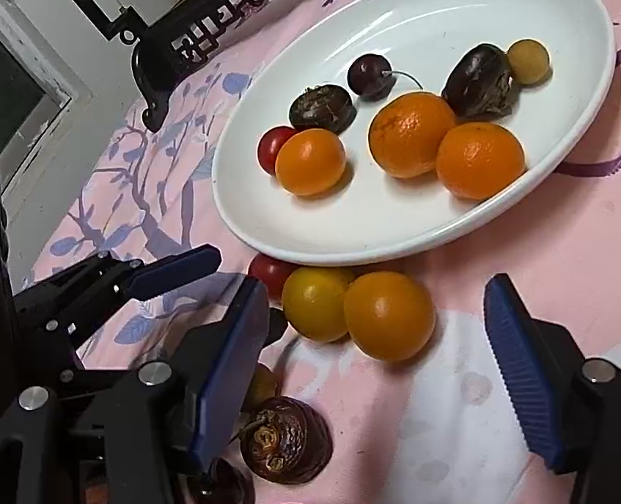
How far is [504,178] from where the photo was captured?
167 millimetres

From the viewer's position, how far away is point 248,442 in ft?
0.61

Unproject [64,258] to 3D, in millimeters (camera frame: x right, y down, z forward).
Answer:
(-293, 20, 480)

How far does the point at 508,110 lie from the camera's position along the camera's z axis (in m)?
0.21

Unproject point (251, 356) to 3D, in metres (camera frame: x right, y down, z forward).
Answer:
(-0.015, 0.027, 0.112)

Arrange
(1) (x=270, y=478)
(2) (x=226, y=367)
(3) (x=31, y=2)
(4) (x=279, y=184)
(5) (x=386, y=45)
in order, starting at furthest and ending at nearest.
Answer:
(3) (x=31, y=2) → (5) (x=386, y=45) → (4) (x=279, y=184) → (1) (x=270, y=478) → (2) (x=226, y=367)

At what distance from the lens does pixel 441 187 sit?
21.0 centimetres

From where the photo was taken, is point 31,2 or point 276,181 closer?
point 276,181

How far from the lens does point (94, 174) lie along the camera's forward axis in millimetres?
546

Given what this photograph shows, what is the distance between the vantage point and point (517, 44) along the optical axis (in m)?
0.20

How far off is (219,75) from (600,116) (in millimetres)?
402

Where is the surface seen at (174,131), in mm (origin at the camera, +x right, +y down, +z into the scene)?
(-154, -127, 472)

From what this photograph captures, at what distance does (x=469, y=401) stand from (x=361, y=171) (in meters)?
0.14

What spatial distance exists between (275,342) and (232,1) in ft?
1.41

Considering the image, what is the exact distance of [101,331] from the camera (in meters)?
0.33

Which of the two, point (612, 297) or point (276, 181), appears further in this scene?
point (276, 181)

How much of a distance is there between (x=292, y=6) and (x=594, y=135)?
0.42 meters

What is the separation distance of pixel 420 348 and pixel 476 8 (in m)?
0.24

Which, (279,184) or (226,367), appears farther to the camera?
(279,184)

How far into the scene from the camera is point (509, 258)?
179 millimetres

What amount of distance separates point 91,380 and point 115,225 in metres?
0.30

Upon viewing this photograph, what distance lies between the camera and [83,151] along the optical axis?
1274 millimetres

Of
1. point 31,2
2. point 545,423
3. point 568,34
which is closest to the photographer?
point 545,423
